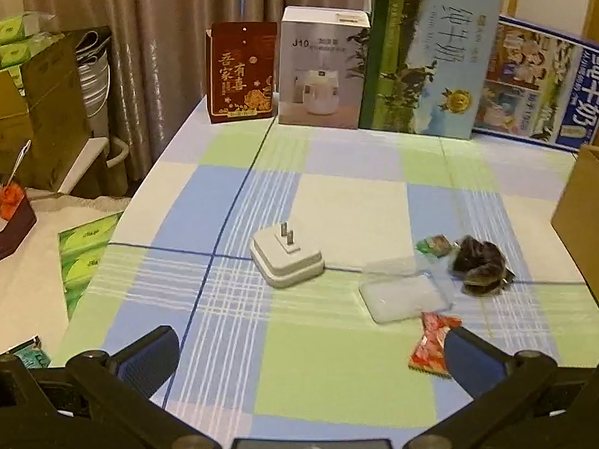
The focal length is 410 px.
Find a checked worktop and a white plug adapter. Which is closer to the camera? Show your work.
Checked worktop: at (339, 376), depth ≈ 33.2 cm
White plug adapter: at (288, 259), depth ≈ 40.0 cm
Comparison: 33.2 < 40.0
Closer to the camera: checked worktop
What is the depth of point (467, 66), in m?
0.59
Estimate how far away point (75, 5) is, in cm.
132.6
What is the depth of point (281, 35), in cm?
57.0
